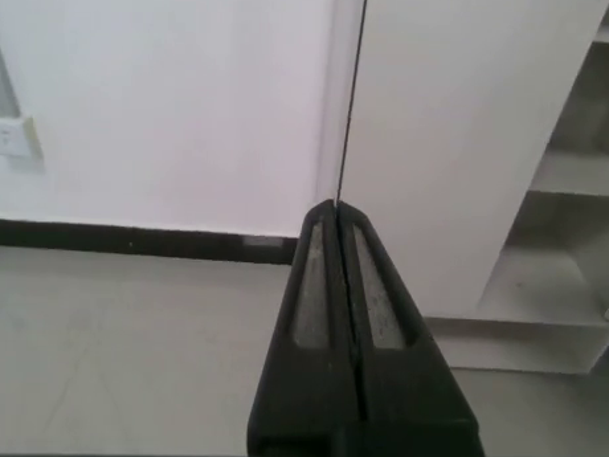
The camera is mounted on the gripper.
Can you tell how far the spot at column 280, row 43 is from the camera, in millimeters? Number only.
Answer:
659
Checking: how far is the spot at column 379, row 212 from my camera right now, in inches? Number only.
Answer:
21.0
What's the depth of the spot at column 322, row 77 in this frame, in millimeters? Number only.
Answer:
685
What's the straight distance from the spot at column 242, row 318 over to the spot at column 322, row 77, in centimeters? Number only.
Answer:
43.0
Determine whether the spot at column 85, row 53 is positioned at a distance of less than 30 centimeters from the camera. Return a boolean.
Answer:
false
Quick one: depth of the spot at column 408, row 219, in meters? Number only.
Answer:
0.539
